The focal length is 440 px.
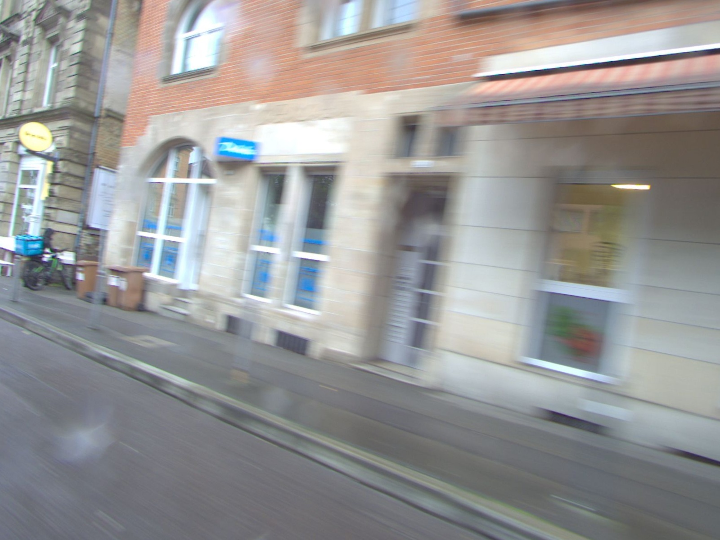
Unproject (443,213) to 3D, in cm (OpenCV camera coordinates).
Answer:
(159, -103, 854)

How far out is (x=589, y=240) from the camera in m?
8.45

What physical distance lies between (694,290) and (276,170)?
20.7 ft

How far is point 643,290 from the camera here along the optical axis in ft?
15.2

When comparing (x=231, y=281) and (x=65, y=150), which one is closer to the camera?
(x=231, y=281)

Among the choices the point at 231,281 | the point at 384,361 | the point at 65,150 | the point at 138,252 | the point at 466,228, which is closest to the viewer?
the point at 466,228

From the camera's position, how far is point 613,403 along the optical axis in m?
4.62

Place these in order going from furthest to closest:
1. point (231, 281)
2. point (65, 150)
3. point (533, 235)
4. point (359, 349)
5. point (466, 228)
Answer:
point (65, 150) > point (231, 281) > point (359, 349) > point (466, 228) > point (533, 235)

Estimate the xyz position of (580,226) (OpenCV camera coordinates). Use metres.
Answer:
(4.17, -0.78, 8.56)

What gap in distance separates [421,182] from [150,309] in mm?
6596

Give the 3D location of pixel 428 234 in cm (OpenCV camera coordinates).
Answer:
(108, -54, 713)

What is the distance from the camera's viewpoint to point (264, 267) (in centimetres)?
818

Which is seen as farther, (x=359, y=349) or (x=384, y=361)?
(x=384, y=361)

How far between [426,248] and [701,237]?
140 inches

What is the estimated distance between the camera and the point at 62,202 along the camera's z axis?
503 inches

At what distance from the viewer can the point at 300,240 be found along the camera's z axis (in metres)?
7.74

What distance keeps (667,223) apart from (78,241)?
574 inches

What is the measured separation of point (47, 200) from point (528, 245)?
545 inches

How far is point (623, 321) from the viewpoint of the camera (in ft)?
16.0

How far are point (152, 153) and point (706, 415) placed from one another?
1088cm

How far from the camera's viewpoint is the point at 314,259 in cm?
749

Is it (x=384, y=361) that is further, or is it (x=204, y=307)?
(x=204, y=307)

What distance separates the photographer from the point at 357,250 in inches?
263
